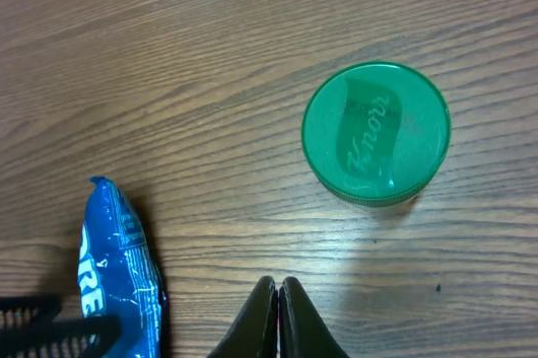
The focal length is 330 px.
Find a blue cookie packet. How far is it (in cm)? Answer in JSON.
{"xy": [120, 280], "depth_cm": 22.7}
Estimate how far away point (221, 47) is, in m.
0.281
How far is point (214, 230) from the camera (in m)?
0.251
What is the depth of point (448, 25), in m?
0.230
